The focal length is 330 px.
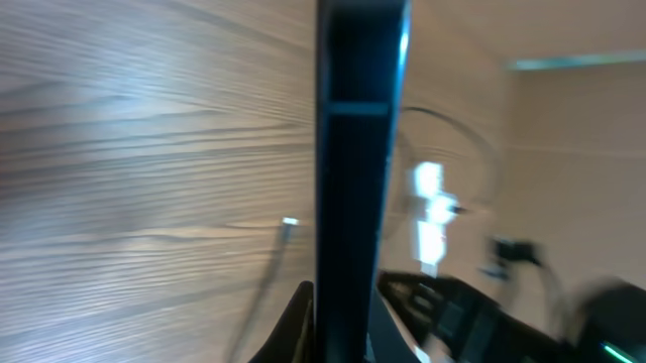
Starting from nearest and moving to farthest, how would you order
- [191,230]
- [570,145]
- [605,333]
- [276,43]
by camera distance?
[605,333], [191,230], [276,43], [570,145]

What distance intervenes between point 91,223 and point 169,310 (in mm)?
117

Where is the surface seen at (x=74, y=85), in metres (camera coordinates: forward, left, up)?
(0.252, 0.194, 0.075)

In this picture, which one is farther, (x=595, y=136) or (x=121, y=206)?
(x=595, y=136)

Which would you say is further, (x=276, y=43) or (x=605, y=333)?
(x=276, y=43)

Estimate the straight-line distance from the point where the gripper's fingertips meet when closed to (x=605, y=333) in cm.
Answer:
22.4

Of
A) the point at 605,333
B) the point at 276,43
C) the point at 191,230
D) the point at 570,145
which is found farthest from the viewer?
the point at 570,145

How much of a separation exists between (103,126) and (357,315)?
0.951ft

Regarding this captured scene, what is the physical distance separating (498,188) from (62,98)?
39.06 inches

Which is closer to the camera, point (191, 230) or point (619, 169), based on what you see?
point (191, 230)

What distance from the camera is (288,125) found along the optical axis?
1.305 feet

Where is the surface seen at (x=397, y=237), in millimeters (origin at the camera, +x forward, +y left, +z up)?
(604, -135, -102)

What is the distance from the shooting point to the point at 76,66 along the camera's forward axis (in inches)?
9.89

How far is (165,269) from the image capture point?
32.1 cm

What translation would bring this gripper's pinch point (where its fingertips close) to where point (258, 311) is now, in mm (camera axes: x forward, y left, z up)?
(313, 80, -128)

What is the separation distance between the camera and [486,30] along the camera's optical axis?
681 millimetres

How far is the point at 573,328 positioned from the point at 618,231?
0.740 metres

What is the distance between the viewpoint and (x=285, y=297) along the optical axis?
435 mm

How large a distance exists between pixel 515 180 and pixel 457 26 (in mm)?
485

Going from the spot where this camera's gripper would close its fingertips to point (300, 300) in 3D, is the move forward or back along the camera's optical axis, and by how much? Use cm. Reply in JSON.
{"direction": "back", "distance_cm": 1.8}

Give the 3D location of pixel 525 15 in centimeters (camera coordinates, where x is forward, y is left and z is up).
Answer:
(60.1, -37.3, 30.8)

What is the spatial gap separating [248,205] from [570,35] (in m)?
0.735

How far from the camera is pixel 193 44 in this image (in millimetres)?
308

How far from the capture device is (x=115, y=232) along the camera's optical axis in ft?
0.939

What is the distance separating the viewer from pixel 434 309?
0.278m

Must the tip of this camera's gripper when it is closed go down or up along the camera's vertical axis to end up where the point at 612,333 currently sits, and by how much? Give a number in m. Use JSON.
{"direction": "down", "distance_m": 0.062}

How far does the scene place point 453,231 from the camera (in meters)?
0.772
